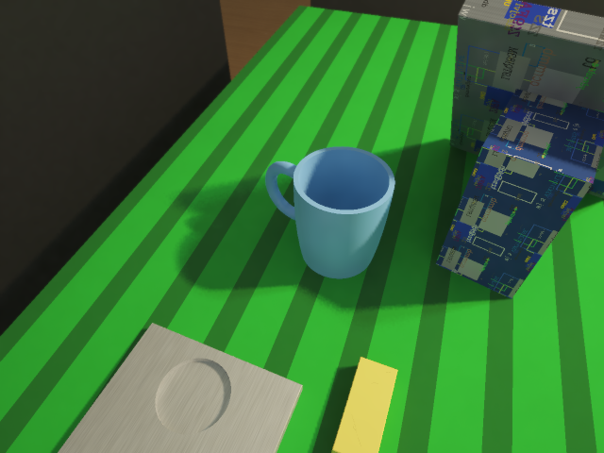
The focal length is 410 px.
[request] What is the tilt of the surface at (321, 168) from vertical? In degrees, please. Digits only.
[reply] 1
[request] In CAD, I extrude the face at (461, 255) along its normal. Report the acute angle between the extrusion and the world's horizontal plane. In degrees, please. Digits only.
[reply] 0
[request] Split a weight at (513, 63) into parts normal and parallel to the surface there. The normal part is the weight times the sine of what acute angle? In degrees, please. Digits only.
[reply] 34
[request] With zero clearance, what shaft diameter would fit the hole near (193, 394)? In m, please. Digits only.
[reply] 0.049
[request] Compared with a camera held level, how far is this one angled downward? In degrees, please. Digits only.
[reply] 48
